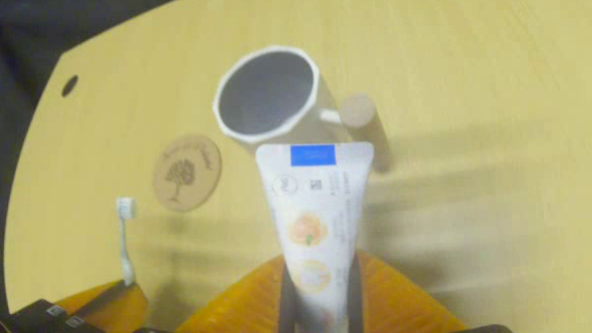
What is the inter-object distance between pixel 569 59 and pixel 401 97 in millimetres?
197

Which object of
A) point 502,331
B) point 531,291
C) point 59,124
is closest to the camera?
point 502,331

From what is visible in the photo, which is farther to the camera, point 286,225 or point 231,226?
point 231,226

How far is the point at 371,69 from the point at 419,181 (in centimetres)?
13.6

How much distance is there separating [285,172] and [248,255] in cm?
16.9

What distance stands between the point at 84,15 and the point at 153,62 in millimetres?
450

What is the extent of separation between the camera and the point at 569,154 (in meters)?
0.20

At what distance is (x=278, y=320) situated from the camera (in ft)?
0.31

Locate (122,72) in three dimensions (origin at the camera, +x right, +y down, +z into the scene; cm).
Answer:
(-27.1, -16.0, 44.3)

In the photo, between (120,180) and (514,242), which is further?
(120,180)

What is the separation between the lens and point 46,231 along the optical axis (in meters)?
0.36

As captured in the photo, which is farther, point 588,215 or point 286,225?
point 588,215

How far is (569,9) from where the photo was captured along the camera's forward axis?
0.26 meters

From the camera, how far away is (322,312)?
0.12m

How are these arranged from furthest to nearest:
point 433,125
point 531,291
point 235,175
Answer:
point 235,175, point 433,125, point 531,291

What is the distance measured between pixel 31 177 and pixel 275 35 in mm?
465

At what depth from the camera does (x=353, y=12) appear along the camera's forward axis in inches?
13.60

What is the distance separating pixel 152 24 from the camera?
485 mm

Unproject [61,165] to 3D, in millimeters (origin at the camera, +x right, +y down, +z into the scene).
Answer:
(-348, 6, 398)

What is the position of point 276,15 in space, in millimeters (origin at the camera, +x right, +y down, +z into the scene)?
(-27, -222, 388)

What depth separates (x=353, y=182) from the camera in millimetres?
110

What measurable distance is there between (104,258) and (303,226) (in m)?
0.31

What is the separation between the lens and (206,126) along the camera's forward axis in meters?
0.33
